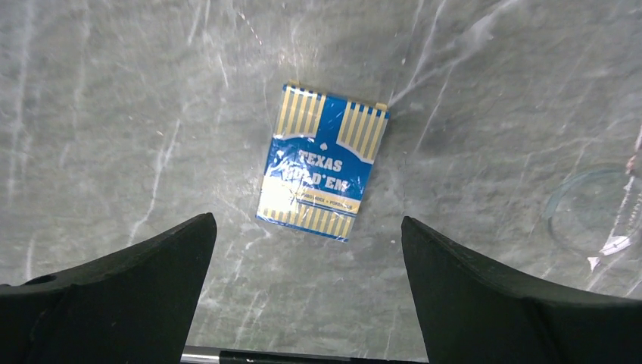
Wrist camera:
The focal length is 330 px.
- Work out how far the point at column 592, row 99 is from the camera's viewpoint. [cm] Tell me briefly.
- I'd estimate 20.2 cm.
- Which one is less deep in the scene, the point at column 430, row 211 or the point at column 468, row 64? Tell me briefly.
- That would be the point at column 468, row 64.
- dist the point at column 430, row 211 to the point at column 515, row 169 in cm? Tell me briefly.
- ~6.2 cm
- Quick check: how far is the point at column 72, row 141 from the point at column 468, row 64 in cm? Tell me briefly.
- About 27.4 cm apart.
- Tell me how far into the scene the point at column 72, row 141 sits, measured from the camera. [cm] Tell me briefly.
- I'd estimate 23.2 cm.
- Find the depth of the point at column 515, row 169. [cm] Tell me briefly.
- It's about 22.0 cm away.
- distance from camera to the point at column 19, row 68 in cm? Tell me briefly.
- 21.6 cm from the camera.
